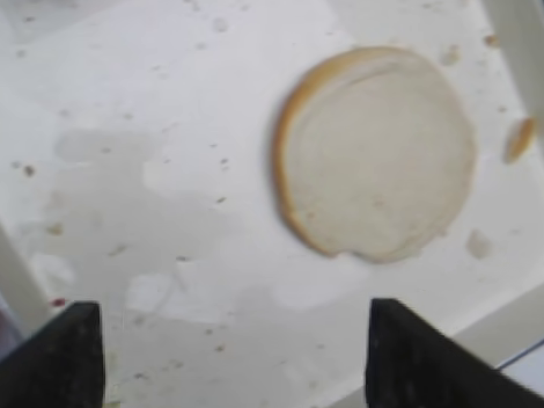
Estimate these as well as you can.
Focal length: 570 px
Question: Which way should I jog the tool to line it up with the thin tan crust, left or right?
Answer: Right

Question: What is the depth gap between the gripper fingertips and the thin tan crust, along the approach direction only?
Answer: 12.6 cm

